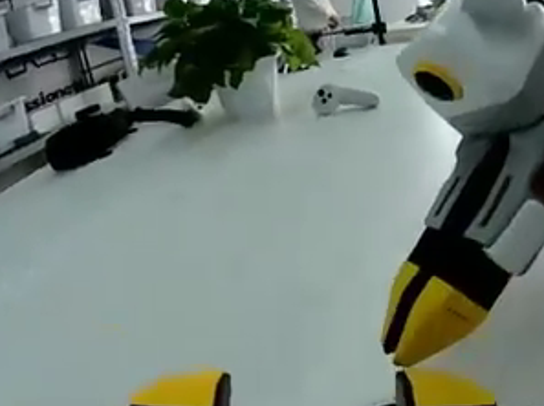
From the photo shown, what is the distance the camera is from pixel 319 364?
8.67 inches

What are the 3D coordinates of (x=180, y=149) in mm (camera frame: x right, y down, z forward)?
(-181, -104, 740)

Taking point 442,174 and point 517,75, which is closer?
point 517,75

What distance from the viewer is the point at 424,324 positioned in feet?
0.51

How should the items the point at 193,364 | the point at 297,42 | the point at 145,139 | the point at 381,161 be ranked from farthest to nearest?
the point at 145,139 → the point at 297,42 → the point at 381,161 → the point at 193,364

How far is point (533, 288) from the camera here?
0.724 ft

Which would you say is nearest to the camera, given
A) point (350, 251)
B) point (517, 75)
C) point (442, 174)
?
point (517, 75)

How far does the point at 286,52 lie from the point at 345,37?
58.31 inches

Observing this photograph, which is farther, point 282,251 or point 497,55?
point 282,251

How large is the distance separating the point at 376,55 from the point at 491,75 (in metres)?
1.43

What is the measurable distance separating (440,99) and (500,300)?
14.6 centimetres

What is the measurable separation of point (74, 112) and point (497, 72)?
264.3 cm

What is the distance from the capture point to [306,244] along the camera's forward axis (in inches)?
13.56

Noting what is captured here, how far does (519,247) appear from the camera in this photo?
0.441ft

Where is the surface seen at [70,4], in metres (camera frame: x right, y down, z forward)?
(-1.249, -1.159, 1.868)

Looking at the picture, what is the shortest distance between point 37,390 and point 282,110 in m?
0.73

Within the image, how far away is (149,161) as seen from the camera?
709 millimetres

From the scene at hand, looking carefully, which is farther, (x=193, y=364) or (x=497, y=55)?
(x=193, y=364)

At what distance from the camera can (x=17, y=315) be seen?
33.5cm

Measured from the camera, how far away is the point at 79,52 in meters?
2.50

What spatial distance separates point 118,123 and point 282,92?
45.6 cm

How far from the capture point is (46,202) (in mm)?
661

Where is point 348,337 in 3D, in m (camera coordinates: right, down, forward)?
(0.048, 0.087, 0.235)
